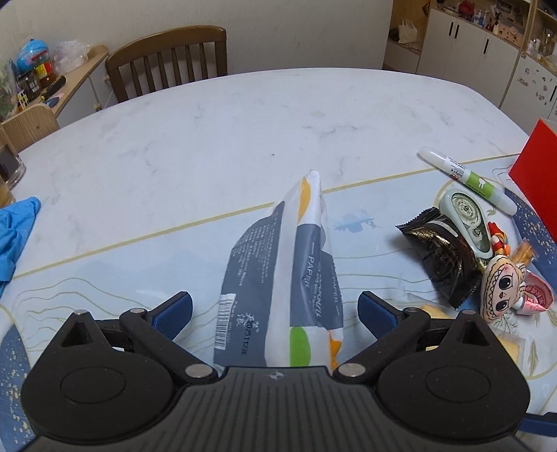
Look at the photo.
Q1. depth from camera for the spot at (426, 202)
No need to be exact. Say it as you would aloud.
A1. Twenty-two centimetres

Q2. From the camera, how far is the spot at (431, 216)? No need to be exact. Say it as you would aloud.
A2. Nineteen centimetres

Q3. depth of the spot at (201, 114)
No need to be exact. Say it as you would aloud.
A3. Thirty-one centimetres

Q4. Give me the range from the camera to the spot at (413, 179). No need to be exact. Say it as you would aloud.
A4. Twenty-four centimetres

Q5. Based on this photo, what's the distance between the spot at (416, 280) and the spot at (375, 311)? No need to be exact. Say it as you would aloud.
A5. Eight centimetres

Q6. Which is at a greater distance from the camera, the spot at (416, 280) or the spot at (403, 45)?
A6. The spot at (403, 45)

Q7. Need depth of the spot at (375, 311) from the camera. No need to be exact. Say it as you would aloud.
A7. Twelve centimetres

